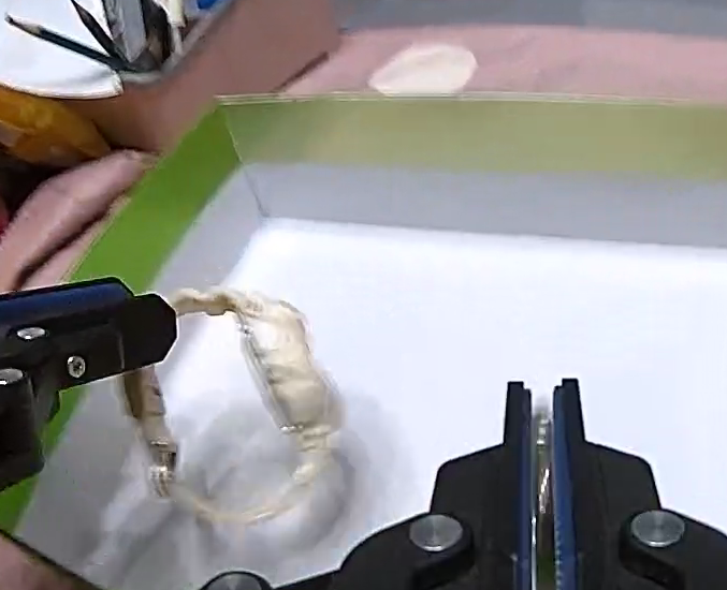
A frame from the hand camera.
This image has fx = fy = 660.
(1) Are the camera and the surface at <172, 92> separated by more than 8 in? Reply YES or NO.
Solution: YES
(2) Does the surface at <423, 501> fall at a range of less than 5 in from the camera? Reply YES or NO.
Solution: NO
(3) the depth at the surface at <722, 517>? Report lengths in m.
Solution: about 0.176 m
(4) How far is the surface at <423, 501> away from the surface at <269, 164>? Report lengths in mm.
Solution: about 171 mm
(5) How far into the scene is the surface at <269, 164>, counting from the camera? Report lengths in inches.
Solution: about 12.1 in
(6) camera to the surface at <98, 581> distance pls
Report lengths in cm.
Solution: about 22.1 cm
